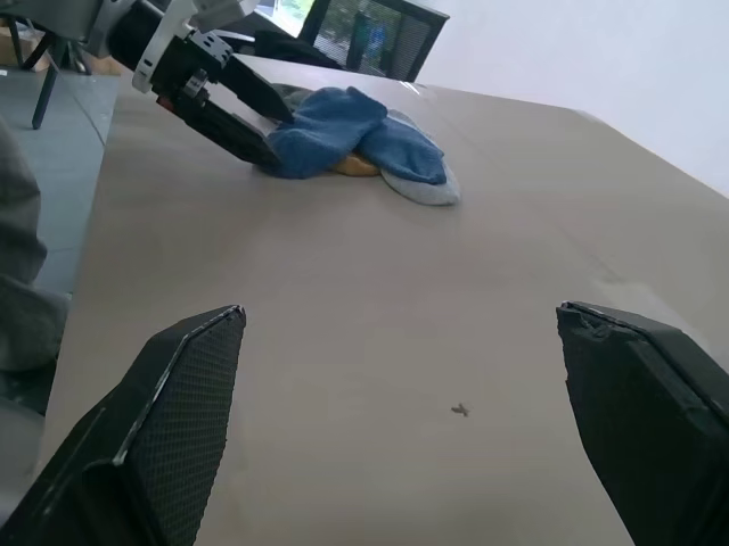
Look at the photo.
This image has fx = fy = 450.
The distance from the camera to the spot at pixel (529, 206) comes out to 46 cm.
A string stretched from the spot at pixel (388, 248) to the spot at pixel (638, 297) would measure 21 cm.
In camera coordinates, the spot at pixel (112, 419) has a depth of 6 cm.
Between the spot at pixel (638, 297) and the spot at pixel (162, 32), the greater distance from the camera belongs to the spot at pixel (638, 297).
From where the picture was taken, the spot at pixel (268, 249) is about 29 cm away.
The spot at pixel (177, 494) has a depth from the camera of 7 cm.
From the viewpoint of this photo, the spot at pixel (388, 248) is 33 cm away.
